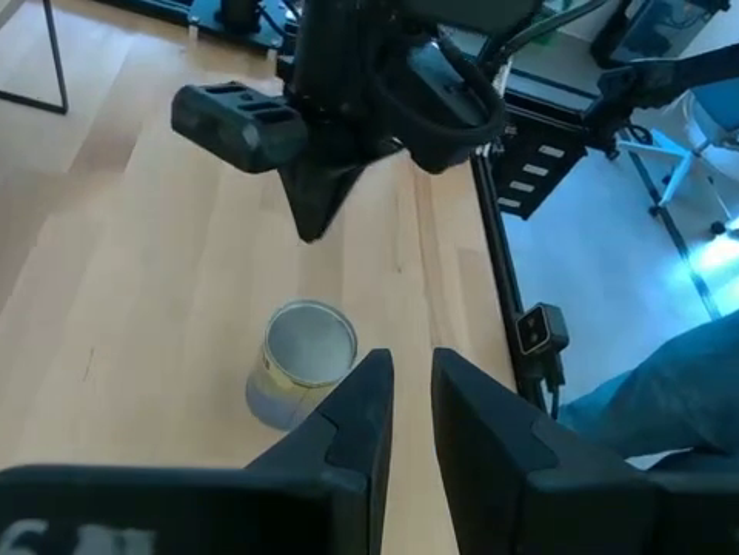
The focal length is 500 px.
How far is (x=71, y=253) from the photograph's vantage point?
1.434 ft

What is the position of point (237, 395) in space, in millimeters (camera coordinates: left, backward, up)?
(110, -414, -99)

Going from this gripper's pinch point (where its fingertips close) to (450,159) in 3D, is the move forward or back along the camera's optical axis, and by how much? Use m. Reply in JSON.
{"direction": "forward", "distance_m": 0.134}

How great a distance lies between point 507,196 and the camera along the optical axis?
0.94m

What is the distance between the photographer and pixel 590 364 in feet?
5.74

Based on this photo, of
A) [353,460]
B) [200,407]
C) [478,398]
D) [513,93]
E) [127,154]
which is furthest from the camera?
[513,93]

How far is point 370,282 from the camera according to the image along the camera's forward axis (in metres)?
0.53

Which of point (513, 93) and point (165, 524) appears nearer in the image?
point (165, 524)

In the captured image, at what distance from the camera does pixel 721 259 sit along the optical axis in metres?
2.45

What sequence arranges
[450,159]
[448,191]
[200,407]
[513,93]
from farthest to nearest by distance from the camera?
[513,93] → [448,191] → [200,407] → [450,159]

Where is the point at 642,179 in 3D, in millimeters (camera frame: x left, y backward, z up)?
(-1462, -2681, 524)

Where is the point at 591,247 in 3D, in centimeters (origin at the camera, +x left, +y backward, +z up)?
(-95.9, -216.3, 13.0)

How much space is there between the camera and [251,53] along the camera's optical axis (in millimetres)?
702

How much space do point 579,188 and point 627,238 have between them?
0.32 m

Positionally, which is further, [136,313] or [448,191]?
[448,191]

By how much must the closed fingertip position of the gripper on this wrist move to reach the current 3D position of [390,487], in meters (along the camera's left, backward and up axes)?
(-0.009, -0.303, -0.155)

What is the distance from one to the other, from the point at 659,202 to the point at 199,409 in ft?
8.86

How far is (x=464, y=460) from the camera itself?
8.0 centimetres

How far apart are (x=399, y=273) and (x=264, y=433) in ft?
0.77

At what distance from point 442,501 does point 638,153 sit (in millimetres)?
2924

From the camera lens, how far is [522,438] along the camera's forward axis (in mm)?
66

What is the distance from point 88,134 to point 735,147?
2433 mm

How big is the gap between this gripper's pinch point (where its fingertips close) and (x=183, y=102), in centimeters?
16.7

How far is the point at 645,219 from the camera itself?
8.040ft

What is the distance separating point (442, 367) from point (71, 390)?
37.4 cm

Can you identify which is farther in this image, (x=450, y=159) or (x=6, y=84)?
(x=6, y=84)

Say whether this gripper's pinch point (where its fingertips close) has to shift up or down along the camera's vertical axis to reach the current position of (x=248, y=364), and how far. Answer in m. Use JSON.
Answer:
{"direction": "down", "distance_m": 0.056}
